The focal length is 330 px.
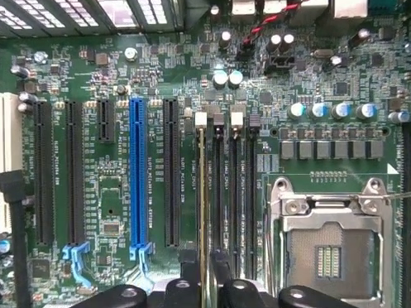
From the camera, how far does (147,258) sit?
19.8 centimetres

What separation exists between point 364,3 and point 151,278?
0.196 meters

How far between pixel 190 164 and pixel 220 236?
0.048 metres

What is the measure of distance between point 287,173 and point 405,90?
0.282 ft

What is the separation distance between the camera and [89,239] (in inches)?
7.94

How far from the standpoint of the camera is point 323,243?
0.655 ft

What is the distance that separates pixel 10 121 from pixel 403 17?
0.244m

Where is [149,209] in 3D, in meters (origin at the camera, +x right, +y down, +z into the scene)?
(-0.035, 0.034, 0.202)

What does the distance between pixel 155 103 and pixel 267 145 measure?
73mm

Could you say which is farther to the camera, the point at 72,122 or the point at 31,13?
the point at 72,122

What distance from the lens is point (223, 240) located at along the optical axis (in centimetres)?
20.0

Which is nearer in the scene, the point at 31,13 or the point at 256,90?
the point at 31,13

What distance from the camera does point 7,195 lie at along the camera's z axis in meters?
0.178

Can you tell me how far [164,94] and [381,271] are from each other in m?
0.168

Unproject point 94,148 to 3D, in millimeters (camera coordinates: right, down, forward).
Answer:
(-70, -4, 201)

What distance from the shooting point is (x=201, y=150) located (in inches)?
7.68

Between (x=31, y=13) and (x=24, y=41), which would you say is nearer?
(x=31, y=13)

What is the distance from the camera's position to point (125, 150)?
0.661ft

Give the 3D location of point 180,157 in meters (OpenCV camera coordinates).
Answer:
(-0.015, 0.002, 0.201)

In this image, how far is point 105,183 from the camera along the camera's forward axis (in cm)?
20.2

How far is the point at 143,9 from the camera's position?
170 mm
